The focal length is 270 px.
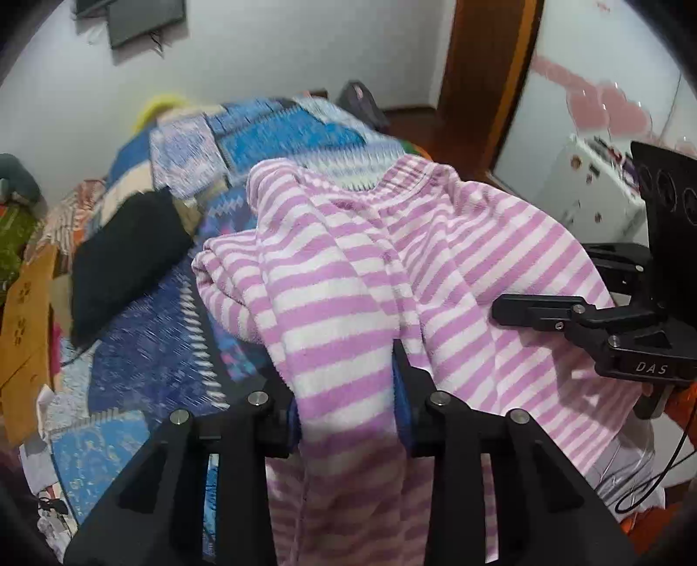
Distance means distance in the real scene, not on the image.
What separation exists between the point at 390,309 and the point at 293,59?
1720mm

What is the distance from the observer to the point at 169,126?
0.512 meters

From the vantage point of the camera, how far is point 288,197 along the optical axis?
0.429ft

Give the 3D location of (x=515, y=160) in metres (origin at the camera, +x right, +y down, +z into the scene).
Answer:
(0.880, -0.642, 1.117)

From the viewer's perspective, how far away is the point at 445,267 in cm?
14.5

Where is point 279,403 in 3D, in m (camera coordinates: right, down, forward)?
(-0.023, 0.039, 0.078)

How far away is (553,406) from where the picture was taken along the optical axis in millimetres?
102

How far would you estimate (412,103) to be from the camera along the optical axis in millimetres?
1921

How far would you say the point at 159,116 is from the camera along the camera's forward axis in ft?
3.072

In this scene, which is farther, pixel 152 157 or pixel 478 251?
pixel 152 157

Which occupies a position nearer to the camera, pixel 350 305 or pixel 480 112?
pixel 350 305

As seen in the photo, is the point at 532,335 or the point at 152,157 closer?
the point at 532,335

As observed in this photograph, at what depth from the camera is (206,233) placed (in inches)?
11.90

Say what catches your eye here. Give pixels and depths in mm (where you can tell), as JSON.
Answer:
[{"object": "wooden door", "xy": [487, 65]}, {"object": "black cushion", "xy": [122, 256], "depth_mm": 282}, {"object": "patchwork bed cover", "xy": [143, 349], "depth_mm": 238}, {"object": "white sewing machine", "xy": [596, 186]}]

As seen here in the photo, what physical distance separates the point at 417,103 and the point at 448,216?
2.396 metres

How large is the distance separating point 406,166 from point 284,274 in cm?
14.3

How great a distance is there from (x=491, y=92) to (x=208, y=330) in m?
2.144

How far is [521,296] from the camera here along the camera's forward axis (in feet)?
0.391
